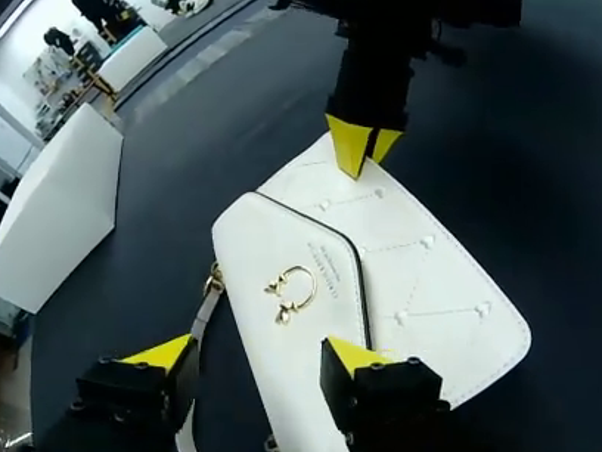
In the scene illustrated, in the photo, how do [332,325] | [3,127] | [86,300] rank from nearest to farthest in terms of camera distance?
[332,325] < [86,300] < [3,127]

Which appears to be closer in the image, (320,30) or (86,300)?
(86,300)

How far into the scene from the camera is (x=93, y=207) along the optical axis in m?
0.42

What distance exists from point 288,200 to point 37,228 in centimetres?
43.2

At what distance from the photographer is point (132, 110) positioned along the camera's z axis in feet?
2.72

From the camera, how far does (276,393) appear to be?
15.1 centimetres

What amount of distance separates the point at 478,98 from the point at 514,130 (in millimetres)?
57

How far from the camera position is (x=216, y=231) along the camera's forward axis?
24.4cm

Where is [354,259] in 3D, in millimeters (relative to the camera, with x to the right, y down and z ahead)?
(30, 18, 172)

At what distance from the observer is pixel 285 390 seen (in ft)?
0.49

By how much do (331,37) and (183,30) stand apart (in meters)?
1.27

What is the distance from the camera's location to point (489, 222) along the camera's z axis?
0.20 meters

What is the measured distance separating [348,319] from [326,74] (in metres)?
0.36

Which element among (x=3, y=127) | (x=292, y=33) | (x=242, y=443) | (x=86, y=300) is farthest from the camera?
(x=3, y=127)

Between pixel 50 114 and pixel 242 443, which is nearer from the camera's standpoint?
pixel 242 443

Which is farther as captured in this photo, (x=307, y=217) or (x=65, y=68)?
(x=65, y=68)

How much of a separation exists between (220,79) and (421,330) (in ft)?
1.98

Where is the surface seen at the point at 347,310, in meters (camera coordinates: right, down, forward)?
(0.025, 0.043, 0.156)

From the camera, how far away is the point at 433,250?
6.06 inches

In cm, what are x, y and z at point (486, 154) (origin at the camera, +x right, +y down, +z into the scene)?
(16.1, -6.0, 22.9)

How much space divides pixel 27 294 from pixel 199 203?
0.44 m

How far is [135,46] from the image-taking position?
1.15 meters

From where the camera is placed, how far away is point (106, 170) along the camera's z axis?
1.723ft
